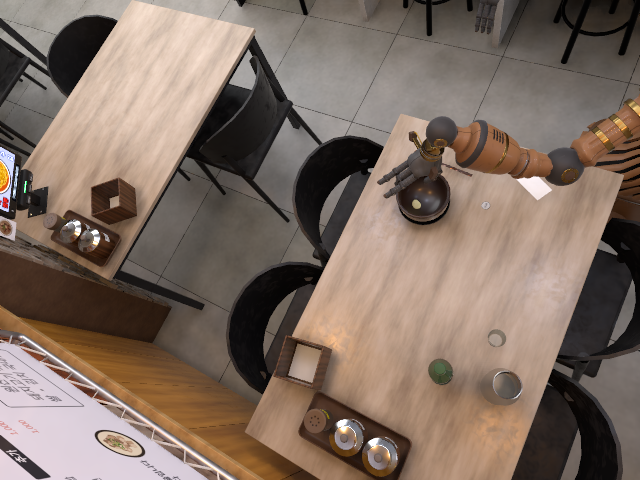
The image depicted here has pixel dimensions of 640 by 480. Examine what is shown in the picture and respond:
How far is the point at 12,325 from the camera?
1.464 meters

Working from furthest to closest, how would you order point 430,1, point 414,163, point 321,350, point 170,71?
1. point 430,1
2. point 170,71
3. point 321,350
4. point 414,163

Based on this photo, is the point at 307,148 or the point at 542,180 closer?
the point at 542,180

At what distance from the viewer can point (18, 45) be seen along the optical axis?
3510 millimetres

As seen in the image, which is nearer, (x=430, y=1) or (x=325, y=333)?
(x=325, y=333)

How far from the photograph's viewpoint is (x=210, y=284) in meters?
2.446

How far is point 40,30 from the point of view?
137.81 inches

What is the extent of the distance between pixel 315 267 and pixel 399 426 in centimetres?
56.2

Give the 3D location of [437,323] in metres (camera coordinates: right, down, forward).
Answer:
(0.349, 0.248, 1.384)

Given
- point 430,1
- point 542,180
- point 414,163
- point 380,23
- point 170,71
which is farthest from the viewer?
point 380,23

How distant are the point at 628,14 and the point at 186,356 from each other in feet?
9.201

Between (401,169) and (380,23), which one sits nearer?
(401,169)

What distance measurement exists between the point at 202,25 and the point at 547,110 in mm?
1673

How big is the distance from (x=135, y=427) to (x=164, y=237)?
1558 mm

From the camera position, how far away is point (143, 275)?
257.0cm

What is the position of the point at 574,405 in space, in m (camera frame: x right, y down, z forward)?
(0.741, 0.482, 1.356)

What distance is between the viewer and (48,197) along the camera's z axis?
1.946 m

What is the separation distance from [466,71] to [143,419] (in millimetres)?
2227

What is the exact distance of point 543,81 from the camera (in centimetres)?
233.2

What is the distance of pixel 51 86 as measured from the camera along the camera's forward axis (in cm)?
326.6

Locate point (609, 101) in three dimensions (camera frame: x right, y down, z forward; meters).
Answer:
(1.376, -0.658, 2.214)

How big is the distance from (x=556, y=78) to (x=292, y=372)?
1960 millimetres

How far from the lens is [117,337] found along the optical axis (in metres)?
2.146
